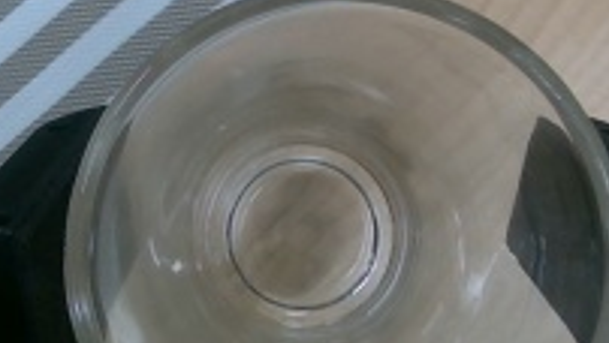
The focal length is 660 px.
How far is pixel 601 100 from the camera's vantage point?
0.213 meters

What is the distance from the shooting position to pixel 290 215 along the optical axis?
0.181m

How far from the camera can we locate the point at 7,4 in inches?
8.29

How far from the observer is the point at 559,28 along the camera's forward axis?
214 mm

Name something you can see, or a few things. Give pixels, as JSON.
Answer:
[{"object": "clear empty glass", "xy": [336, 224]}]

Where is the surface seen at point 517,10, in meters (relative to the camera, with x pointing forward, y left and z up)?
(0.214, -0.069, 0.053)

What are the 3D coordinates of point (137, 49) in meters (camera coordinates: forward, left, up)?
(0.210, 0.055, 0.040)

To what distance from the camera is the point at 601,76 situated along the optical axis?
21.4 cm

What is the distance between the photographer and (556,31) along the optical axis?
8.44 inches

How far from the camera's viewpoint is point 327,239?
0.612 ft

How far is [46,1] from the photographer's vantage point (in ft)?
0.692
